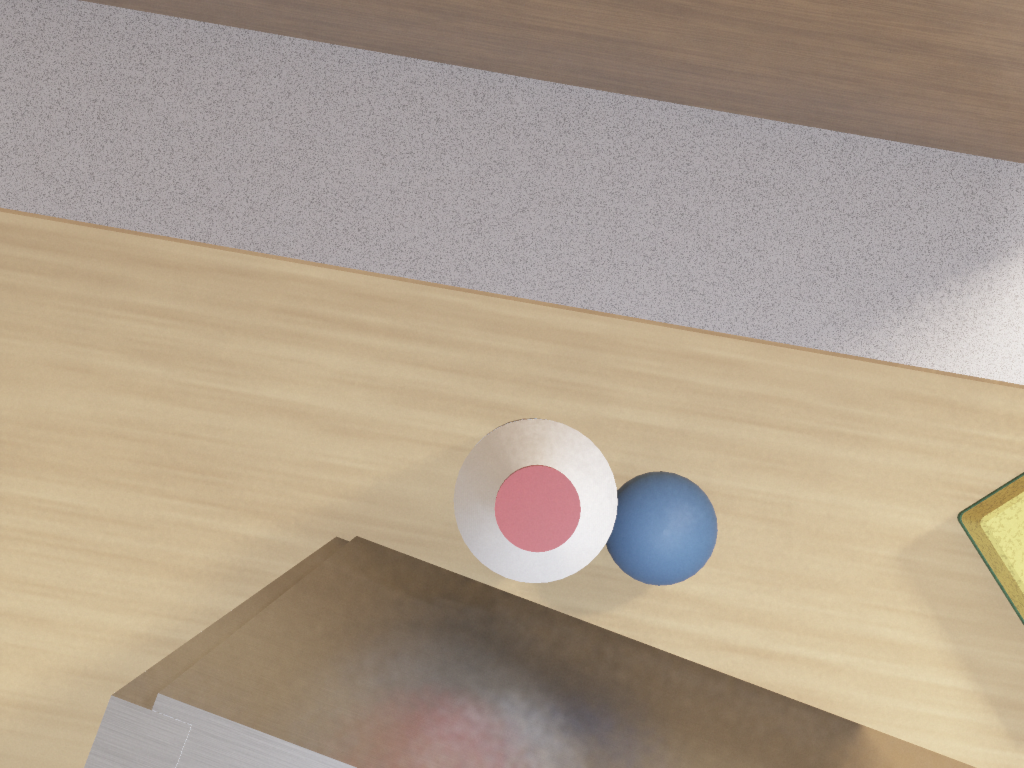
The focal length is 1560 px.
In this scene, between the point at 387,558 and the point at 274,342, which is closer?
the point at 387,558

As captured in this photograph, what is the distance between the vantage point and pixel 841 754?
58.1cm

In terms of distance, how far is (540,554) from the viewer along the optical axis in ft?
1.858

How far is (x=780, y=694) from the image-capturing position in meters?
0.701

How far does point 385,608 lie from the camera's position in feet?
1.716

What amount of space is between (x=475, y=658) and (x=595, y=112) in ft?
3.490

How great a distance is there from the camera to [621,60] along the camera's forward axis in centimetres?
135.7

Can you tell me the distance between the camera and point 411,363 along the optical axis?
27.72 inches

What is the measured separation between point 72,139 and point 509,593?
37.54 inches

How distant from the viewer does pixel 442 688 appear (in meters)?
0.421

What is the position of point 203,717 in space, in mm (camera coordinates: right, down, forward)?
(-61, 66, 308)

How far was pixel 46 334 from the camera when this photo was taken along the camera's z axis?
70.4 centimetres

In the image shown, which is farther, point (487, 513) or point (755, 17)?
point (755, 17)

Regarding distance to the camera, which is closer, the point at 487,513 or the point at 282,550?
the point at 487,513

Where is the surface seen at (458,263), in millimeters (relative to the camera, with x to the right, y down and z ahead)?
(-51, -115, 1489)

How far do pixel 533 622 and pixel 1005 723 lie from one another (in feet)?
0.762

